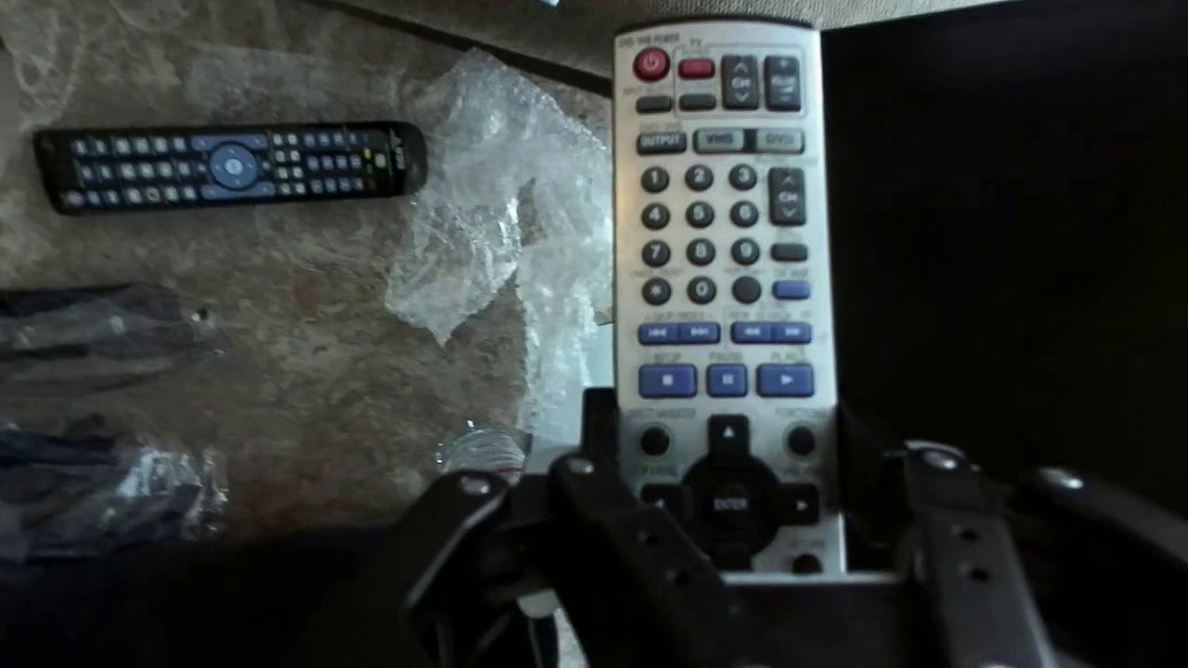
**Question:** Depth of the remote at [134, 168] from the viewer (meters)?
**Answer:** 0.392 m

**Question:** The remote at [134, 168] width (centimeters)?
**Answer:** 4.5 cm

